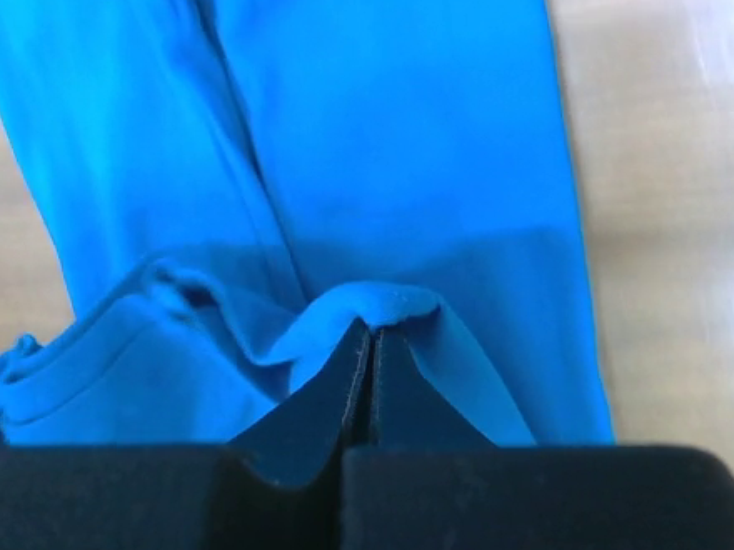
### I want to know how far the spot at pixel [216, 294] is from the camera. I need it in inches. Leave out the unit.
8.7

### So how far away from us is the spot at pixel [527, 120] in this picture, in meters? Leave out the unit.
0.189

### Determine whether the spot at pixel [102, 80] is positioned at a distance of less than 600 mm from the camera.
yes

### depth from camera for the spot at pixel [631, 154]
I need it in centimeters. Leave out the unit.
18.4

